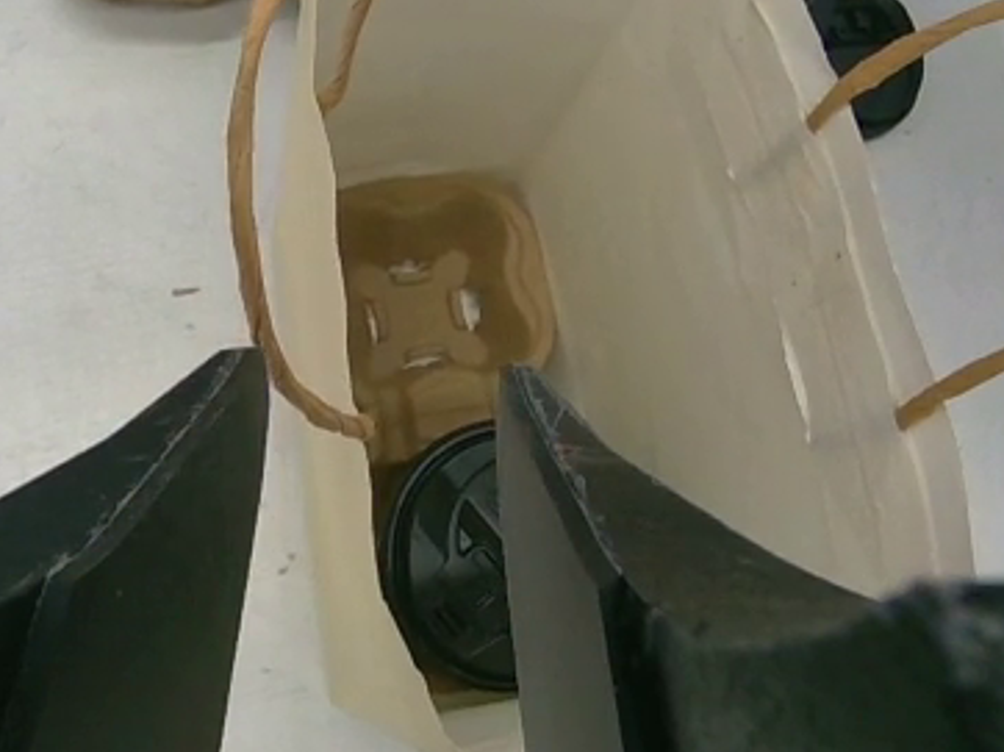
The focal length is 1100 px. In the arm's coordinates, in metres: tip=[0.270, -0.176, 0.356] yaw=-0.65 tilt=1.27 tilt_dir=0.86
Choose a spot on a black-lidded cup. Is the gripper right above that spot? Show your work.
Black-lidded cup: at (461, 534)
Spot straight below the gripper: (261, 589)
Error right in the image ≈ 0.060 m
Error up in the image ≈ 0.009 m
Image right, in the arm's axes = (cos(yaw), sin(yaw)) = (cos(-0.65), sin(-0.65)) = (0.796, -0.605)
Image up, in the arm's axes = (-sin(yaw), cos(yaw)) = (0.605, 0.796)
Move = error right · image right + error up · image up = 0.060 · (0.796, -0.605) + 0.009 · (0.605, 0.796) = (0.053, -0.029) m
New position = tip + move = (0.270, -0.176) + (0.053, -0.029) = (0.323, -0.205) m
Distance to move = √(0.053² + (-0.029)²) = 0.060 m
Lined up (within 0.02 m)? 0.060 ≥ 0.02, so no
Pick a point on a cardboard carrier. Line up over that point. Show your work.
Cardboard carrier: at (434, 298)
Spot straight below the gripper: (261, 589)
Error right in the image ≈ 0.072 m
Error up in the image ≈ 0.132 m
Image right, in the arm's axes = (cos(yaw), sin(yaw)) = (cos(-0.65), sin(-0.65)) = (0.796, -0.605)
Image up, in the arm's axes = (-sin(yaw), cos(yaw)) = (0.605, 0.796)
Move = error right · image right + error up · image up = 0.072 · (0.796, -0.605) + 0.132 · (0.605, 0.796) = (0.137, 0.062) m
New position = tip + move = (0.270, -0.176) + (0.137, 0.062) = (0.407, -0.114) m
Distance to move = √(0.137² + 0.062²) = 0.150 m
Lined up before the move (within 0.02 m)? 0.150 ≥ 0.02, so no
